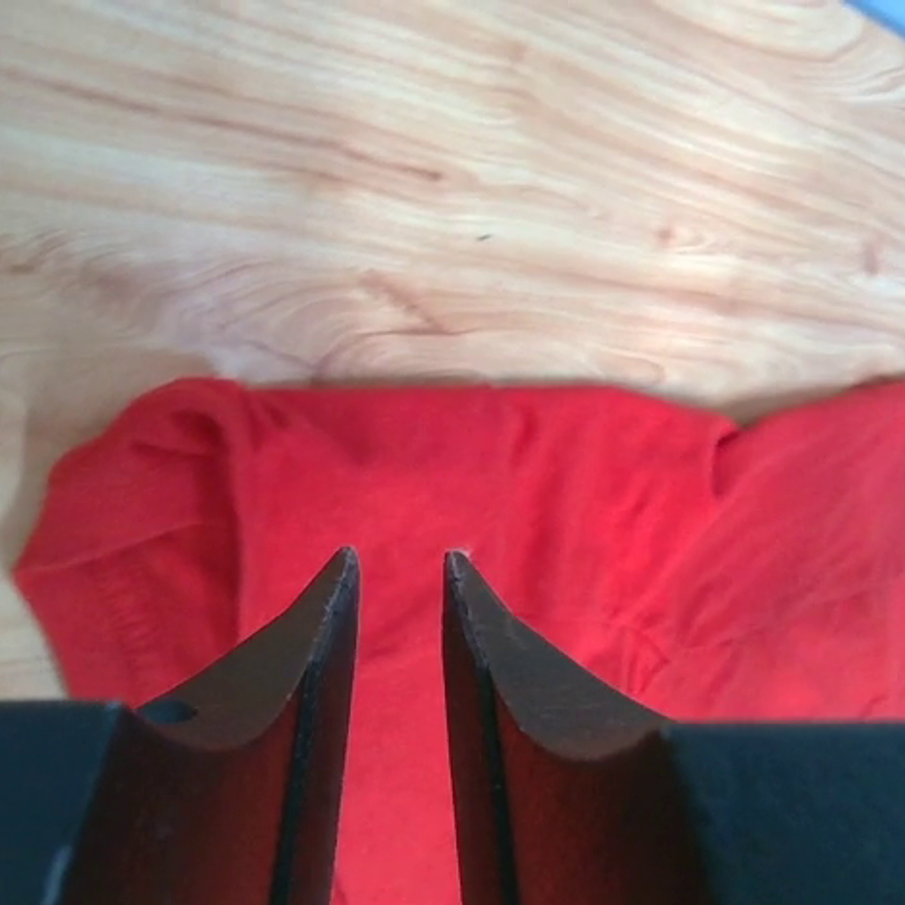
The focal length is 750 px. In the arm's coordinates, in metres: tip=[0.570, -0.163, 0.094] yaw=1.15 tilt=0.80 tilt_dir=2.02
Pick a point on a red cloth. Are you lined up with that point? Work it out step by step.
Red cloth: pixel (545, 501)
Going straight down, the gripper lands at: (273, 491)
Gap right in the picture ≈ 0.108 m
Gap up in the picture ≈ -0.025 m
Picture right, in the arm's axes = (cos(yaw), sin(yaw)) = (cos(1.15), sin(1.15)) = (0.408, 0.913)
Picture up, in the arm's axes = (-sin(yaw), cos(yaw)) = (-0.913, 0.408)
Move = gap right * picture right + gap up * picture up = 0.108 * (0.408, 0.913) + (-0.025) * (-0.913, 0.408) = (0.067, 0.088) m
Goal = tip + move = (0.570, -0.163) + (0.067, 0.088) = (0.637, -0.075) m
Distance to move = sqrt(0.067^2 + 0.088^2) = 0.111 m
Lined up (within 0.02 m)? 0.111 >= 0.02, so no
